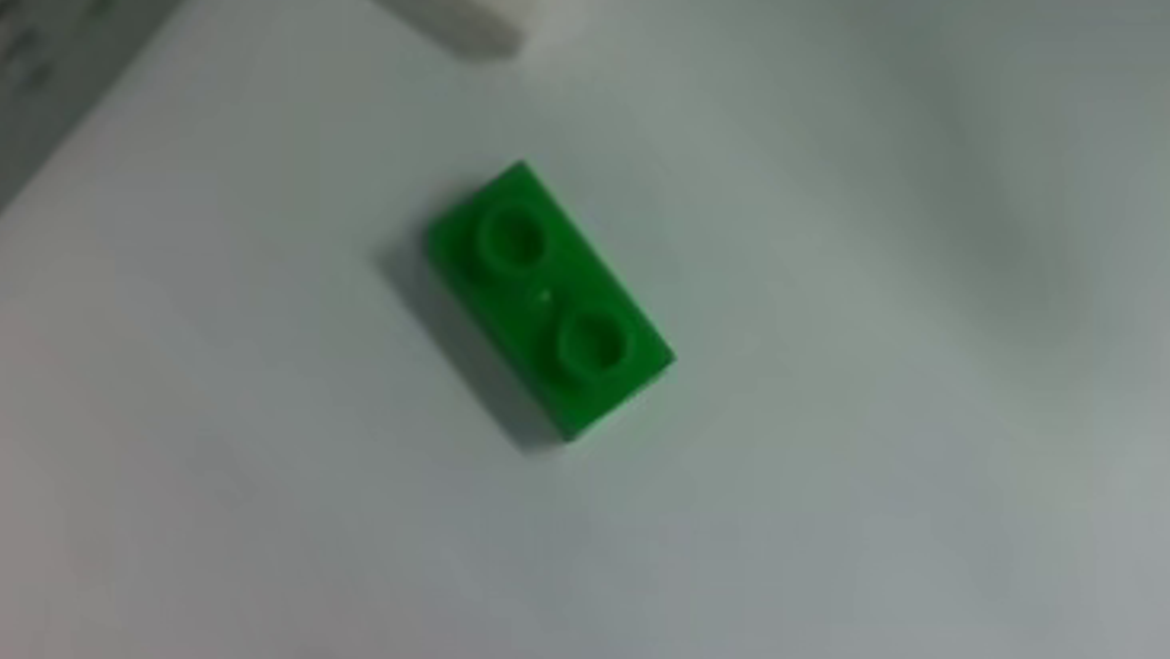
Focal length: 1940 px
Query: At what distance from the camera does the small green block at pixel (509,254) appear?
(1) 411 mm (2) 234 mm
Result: 2
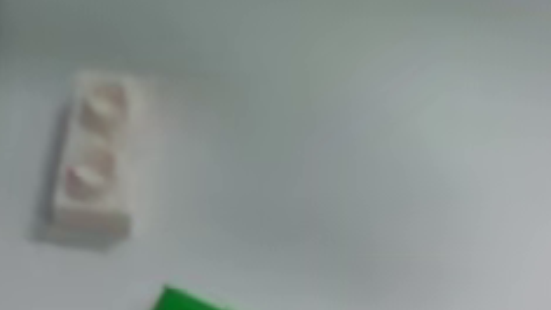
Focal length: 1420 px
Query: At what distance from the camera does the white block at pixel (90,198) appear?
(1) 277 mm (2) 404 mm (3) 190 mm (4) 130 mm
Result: 1
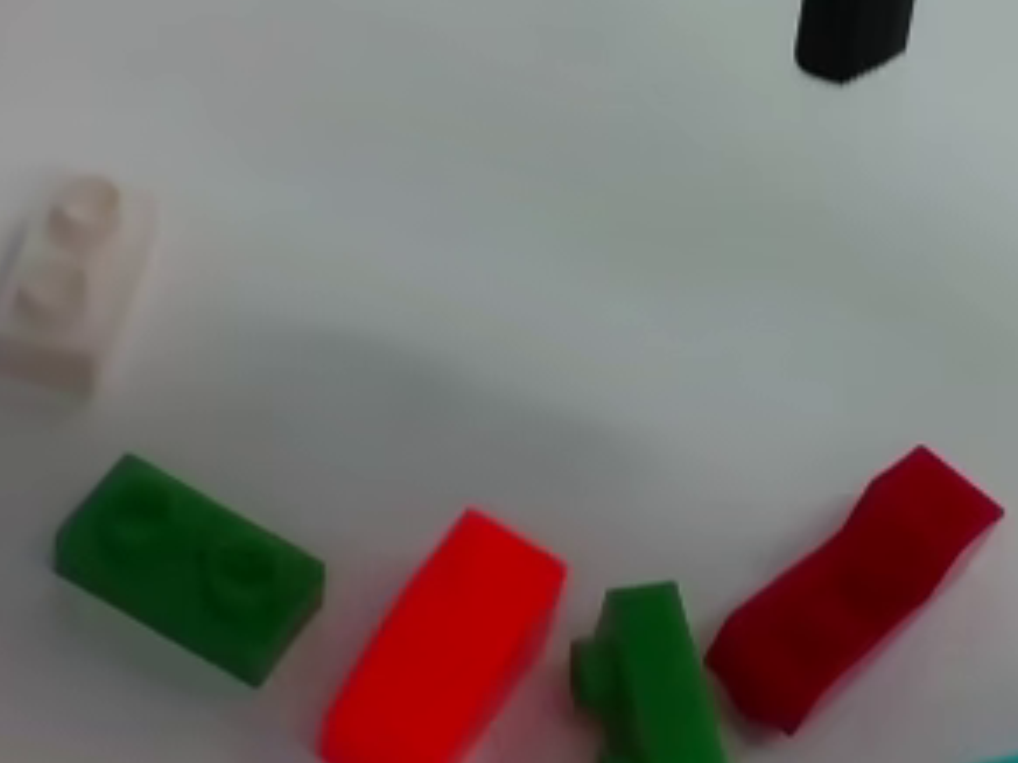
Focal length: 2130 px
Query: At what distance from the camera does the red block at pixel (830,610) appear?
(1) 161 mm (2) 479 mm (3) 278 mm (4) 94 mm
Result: 3
